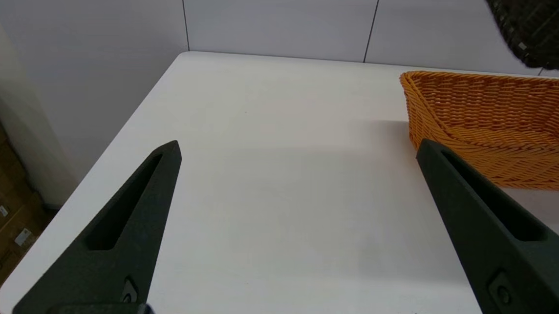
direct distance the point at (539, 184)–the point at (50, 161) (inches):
51.0
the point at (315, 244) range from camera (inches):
13.0
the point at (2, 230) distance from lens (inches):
40.0
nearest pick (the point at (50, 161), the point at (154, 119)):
point at (154, 119)
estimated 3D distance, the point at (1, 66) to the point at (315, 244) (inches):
39.0
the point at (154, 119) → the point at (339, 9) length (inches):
16.8
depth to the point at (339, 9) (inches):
25.2
